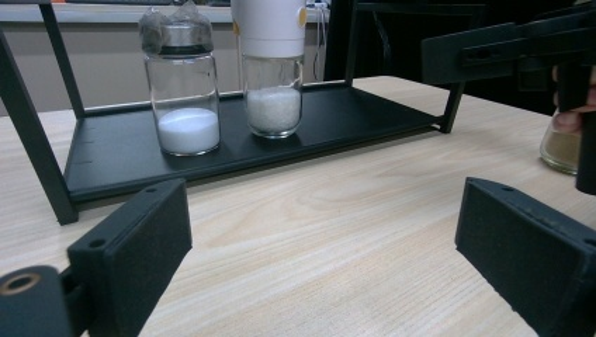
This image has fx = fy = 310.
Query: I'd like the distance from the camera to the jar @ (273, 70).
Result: Roughly 0.272 m
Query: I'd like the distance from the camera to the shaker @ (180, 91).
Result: Roughly 0.244 m
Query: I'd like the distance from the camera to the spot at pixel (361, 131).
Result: Roughly 0.343 m
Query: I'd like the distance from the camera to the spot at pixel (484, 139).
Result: Roughly 0.360 m
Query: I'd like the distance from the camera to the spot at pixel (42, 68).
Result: Roughly 1.256 m
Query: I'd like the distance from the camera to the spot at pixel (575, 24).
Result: Roughly 0.131 m
